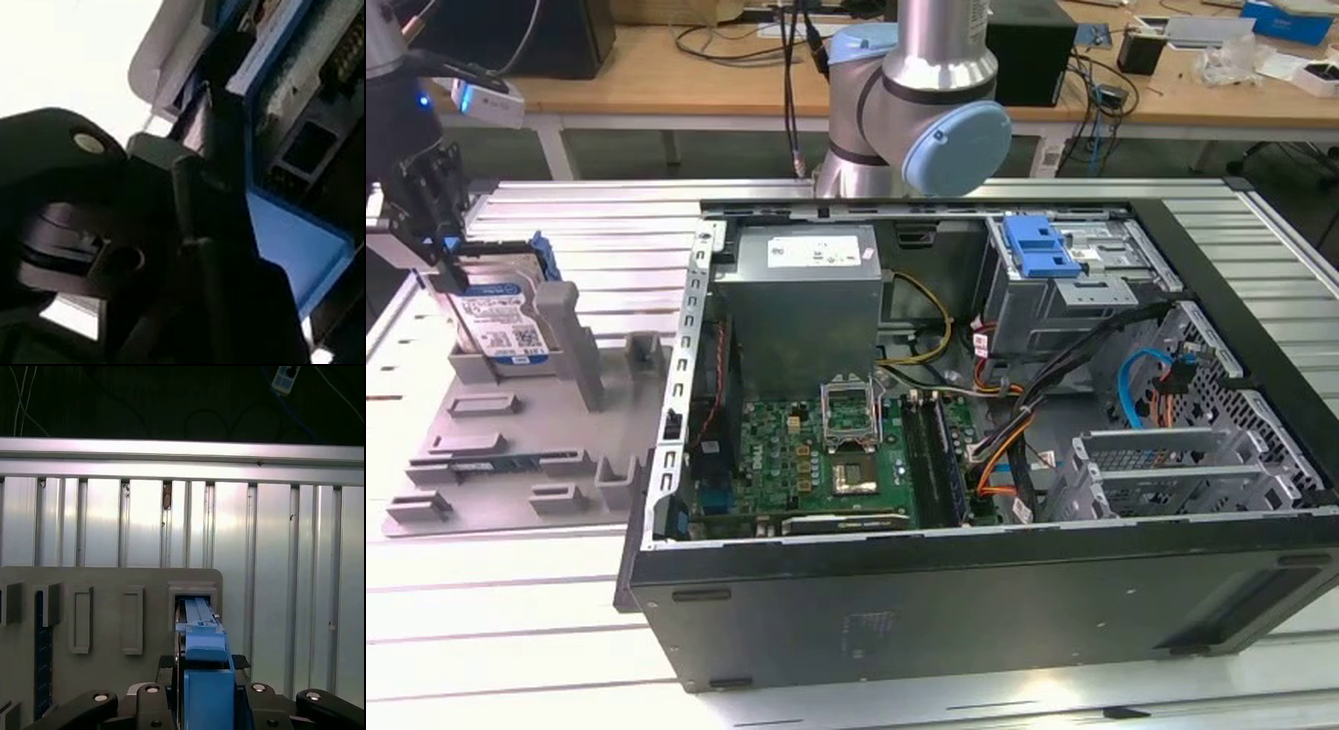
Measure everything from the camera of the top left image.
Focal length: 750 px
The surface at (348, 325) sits 133 mm from the camera.
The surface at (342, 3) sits 133 mm from the camera.
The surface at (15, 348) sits 1390 mm from the camera.
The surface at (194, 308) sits 89 mm from the camera.
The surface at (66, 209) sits 109 mm from the camera.
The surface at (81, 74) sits 279 mm from the camera.
